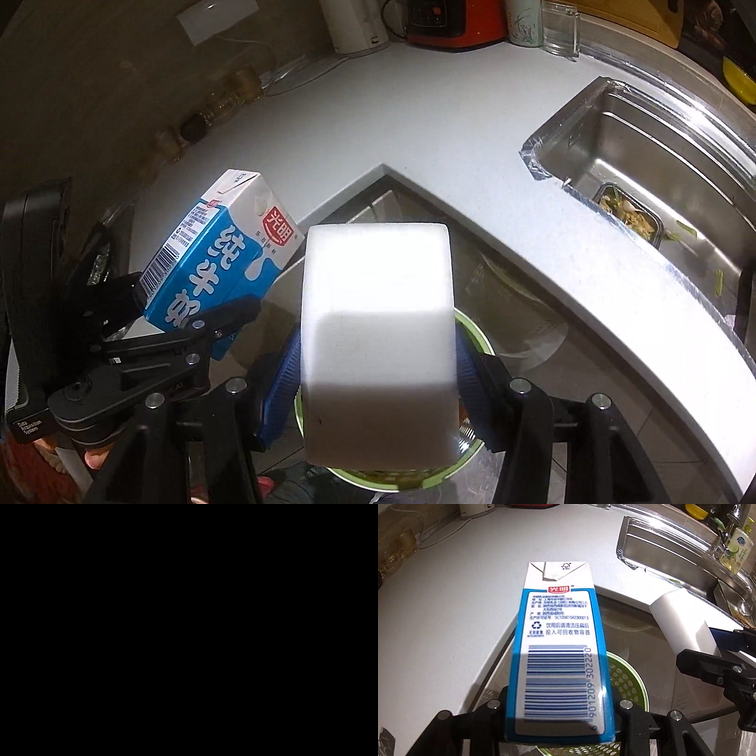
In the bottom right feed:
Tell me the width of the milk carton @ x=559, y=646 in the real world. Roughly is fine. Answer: Close to 39 mm.
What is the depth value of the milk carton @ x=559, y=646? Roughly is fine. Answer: Maybe 70 mm.
